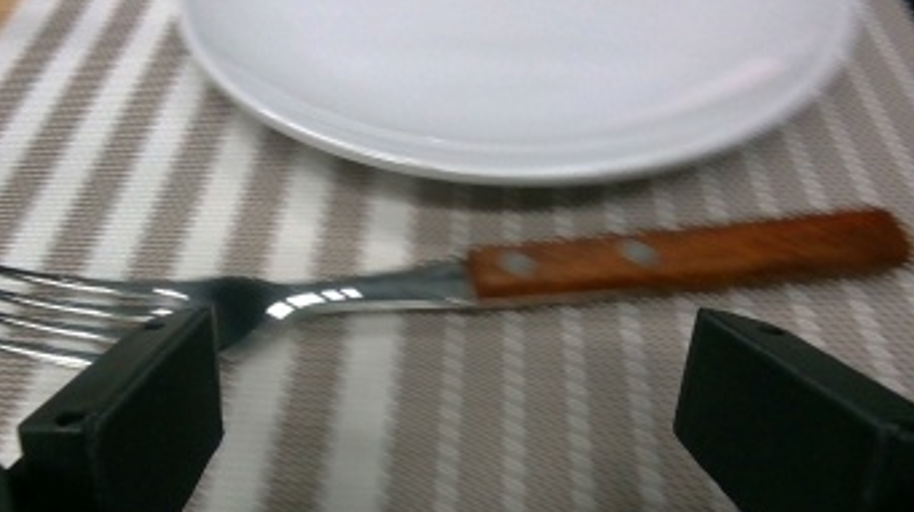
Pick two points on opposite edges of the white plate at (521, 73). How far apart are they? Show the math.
Physical size ≈ 14.8 cm
Edge pixels: (221, 88), (821, 88)
Size in pixels = 821 - 221 = 600 px
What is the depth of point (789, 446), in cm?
7.2
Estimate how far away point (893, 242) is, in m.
0.126
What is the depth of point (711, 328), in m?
0.086
